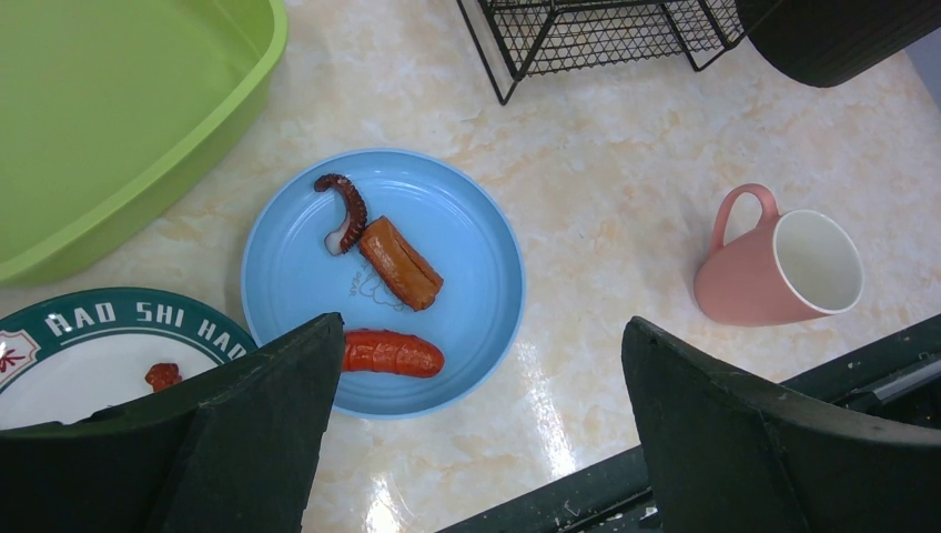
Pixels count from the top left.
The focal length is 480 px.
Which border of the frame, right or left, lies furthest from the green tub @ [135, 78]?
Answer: right
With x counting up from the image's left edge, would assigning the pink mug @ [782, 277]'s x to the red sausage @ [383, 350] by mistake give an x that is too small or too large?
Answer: too large
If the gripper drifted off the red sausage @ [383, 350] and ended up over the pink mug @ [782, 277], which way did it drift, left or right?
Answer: right
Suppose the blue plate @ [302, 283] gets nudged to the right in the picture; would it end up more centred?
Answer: yes
